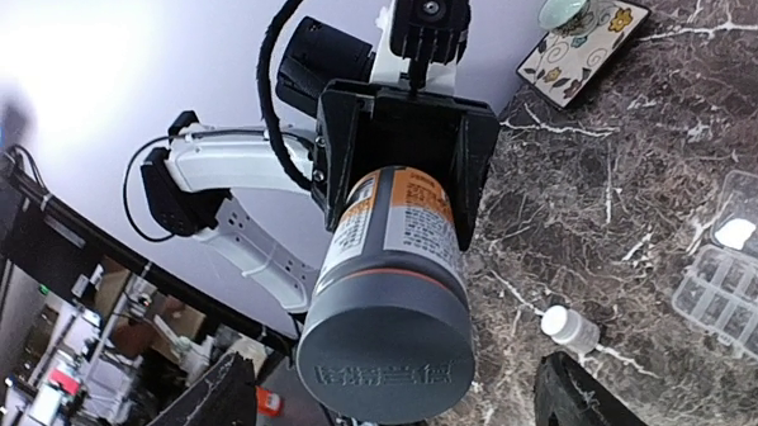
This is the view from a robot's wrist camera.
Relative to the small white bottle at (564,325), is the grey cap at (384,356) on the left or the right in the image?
left
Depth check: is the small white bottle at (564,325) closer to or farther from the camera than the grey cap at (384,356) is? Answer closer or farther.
farther
